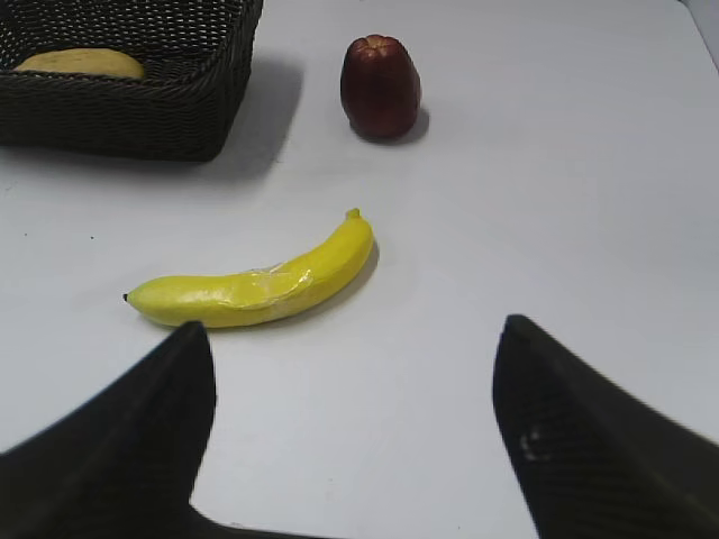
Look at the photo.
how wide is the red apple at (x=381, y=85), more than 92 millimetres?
No
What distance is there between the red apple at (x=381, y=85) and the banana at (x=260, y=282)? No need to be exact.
20 centimetres
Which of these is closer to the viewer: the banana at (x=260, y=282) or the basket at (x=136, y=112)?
The banana
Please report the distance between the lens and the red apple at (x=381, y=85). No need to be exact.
45 centimetres
